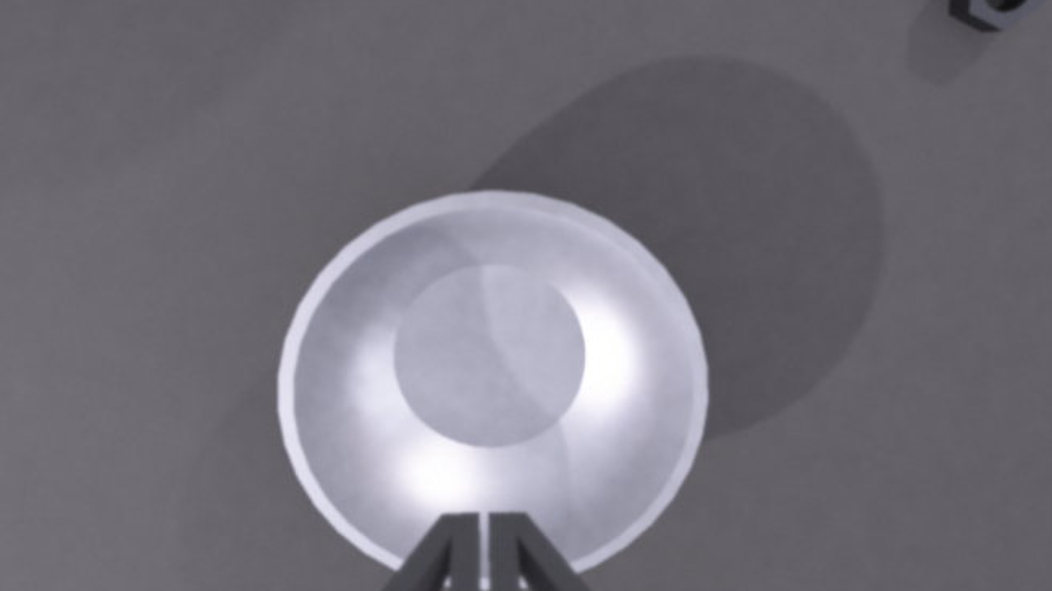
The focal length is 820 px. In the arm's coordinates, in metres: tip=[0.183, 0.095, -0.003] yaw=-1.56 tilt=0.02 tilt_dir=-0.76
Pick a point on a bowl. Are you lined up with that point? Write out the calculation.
Bowl: pixel (493, 378)
Where the gripper would land: (476, 313)
Error right in the image ≈ 0.004 m
Error up in the image ≈ -0.017 m
Image right, in the arm's axes = (cos(yaw), sin(yaw)) = (cos(-1.56), sin(-1.56)) = (0.011, -1.000)
Image up, in the arm's axes = (-sin(yaw), cos(yaw)) = (1.000, 0.011)
Move = error right * image right + error up * image up = 0.004 * (0.011, -1.000) + (-0.017) * (1.000, 0.011) = (-0.017, -0.004) m
Goal = tip + move = (0.183, 0.095) + (-0.017, -0.004) = (0.166, 0.091) m
Length of the move = sqrt((-0.017)^2 + (-0.004)^2) = 0.017 m
Lined up (within 0.02 m)? 0.017 < 0.02, so yes
